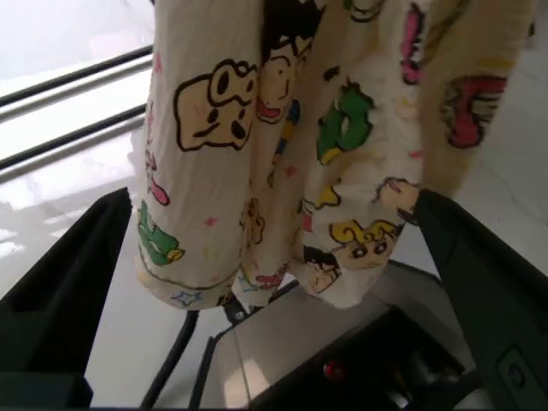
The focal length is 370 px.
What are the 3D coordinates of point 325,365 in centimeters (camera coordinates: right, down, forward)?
(6.8, 21.9, 51.2)

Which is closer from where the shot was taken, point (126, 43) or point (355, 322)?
point (355, 322)

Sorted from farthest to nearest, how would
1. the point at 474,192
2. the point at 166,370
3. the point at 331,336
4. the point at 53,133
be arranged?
the point at 474,192 > the point at 53,133 > the point at 166,370 > the point at 331,336

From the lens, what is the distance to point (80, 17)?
87.9cm

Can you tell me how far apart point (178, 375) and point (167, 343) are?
6.1 centimetres

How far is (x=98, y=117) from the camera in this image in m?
0.812

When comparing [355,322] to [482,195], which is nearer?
[355,322]

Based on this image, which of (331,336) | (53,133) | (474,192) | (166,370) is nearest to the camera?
(331,336)

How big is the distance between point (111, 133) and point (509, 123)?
106.3 cm

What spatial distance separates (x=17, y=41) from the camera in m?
0.818

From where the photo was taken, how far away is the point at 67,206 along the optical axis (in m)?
0.728

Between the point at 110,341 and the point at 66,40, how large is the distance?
709 millimetres

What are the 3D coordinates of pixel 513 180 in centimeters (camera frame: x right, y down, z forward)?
(61.8, -6.4, 102.7)

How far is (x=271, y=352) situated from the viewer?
0.504 meters

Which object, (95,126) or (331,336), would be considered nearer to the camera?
(331,336)

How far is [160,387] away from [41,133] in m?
0.588

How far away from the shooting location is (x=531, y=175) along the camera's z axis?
1.046m

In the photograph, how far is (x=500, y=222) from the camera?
0.974 meters

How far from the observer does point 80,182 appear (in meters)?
0.751

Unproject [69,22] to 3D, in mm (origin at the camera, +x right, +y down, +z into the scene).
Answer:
(-507, -453, 867)

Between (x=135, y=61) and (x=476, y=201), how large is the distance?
91.6 cm

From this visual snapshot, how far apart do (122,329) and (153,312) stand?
0.064m

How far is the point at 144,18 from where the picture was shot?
922 mm
